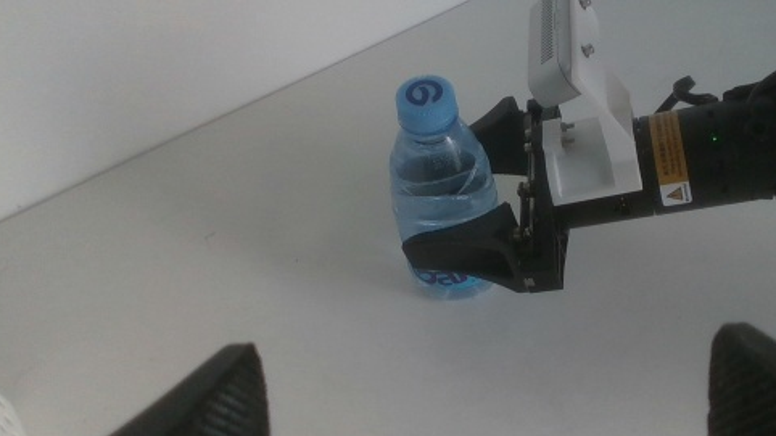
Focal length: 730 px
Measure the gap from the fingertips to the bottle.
27.6 cm
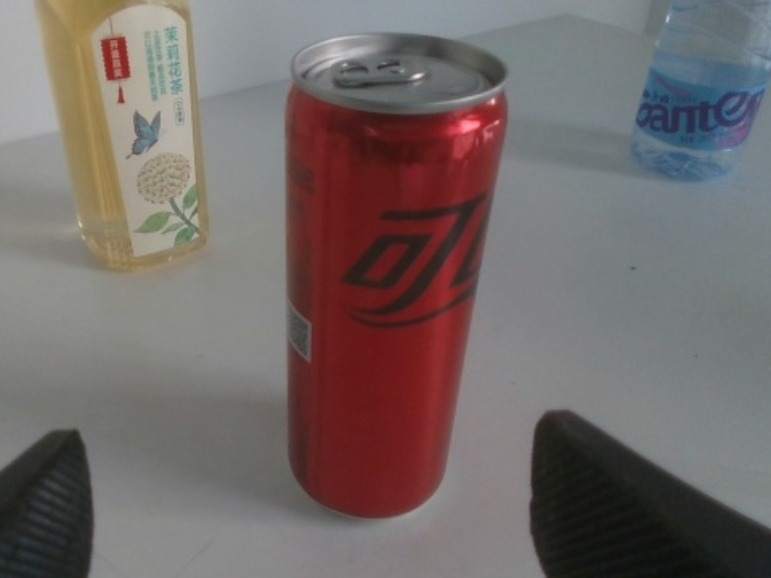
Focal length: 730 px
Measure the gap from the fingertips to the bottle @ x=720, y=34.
40.4 cm
